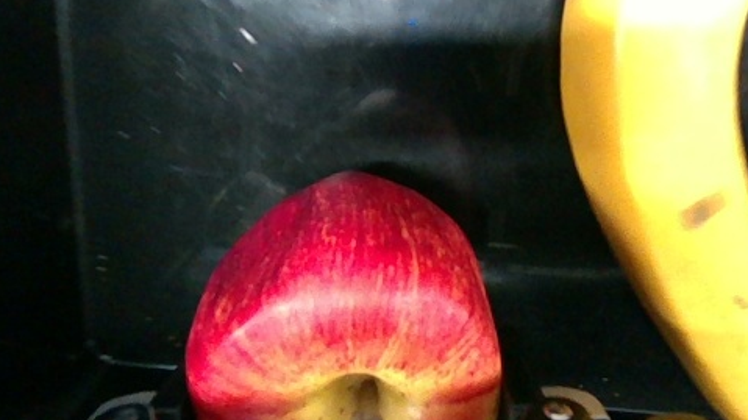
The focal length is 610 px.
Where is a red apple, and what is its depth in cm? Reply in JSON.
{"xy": [345, 305], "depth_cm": 11.4}
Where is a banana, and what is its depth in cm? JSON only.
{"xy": [678, 147], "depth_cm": 13.7}
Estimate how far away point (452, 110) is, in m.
0.175
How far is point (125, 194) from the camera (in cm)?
18.6
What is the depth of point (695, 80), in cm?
13.3
